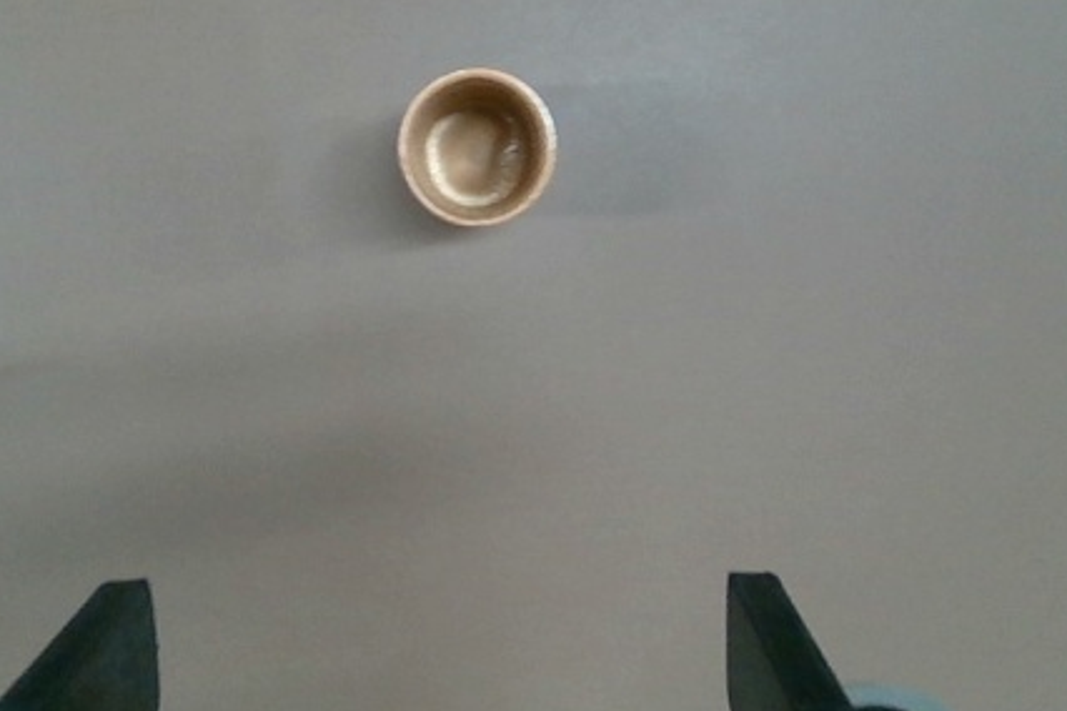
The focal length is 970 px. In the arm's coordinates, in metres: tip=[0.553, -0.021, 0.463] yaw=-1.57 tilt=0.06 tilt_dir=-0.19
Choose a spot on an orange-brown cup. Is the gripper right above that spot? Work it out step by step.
Orange-brown cup: at (477, 146)
Spot straight below the gripper: (475, 293)
Error right in the image ≈ 0.002 m
Error up in the image ≈ 0.093 m
Image right, in the arm's axes = (cos(yaw), sin(yaw)) = (cos(-1.57), sin(-1.57)) = (0.001, -1.000)
Image up, in the arm's axes = (-sin(yaw), cos(yaw)) = (1.000, 0.001)
Move = error right × image right + error up × image up = 0.002 × (0.001, -1.000) + 0.093 × (1.000, 0.001) = (0.093, -0.002) m
New position = tip + move = (0.553, -0.021) + (0.093, -0.002) = (0.646, -0.023) m
Length of the move = √(0.093² + (-0.002)²) = 0.093 m
Lined up (within 0.02 m)? 0.093 ≥ 0.02, so no
